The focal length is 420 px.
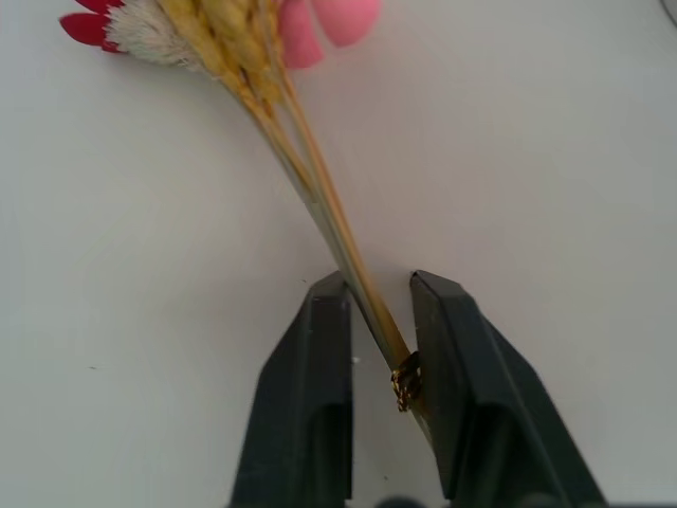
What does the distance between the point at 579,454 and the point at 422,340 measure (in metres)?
0.03

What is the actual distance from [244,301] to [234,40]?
60 mm

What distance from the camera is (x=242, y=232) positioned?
0.10 m

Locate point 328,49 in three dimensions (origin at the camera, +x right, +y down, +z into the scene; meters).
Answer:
(-0.003, -0.056, 0.112)

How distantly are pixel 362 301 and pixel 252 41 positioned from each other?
0.06 meters

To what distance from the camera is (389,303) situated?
99mm

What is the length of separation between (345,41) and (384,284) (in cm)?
6.5

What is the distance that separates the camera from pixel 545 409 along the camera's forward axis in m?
0.06

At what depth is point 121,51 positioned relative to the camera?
0.347 feet

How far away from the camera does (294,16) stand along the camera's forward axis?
10.1cm

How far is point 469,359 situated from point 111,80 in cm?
11.5

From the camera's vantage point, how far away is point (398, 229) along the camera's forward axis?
0.341 ft

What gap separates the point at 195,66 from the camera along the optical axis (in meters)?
0.10

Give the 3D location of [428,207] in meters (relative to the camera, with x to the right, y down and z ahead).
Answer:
(0.023, -0.012, 0.106)

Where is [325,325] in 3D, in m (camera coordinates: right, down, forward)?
(-0.002, 0.012, 0.073)

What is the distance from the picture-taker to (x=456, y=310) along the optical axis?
0.07 m

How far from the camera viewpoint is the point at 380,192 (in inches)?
4.16

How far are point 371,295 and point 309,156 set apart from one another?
37mm
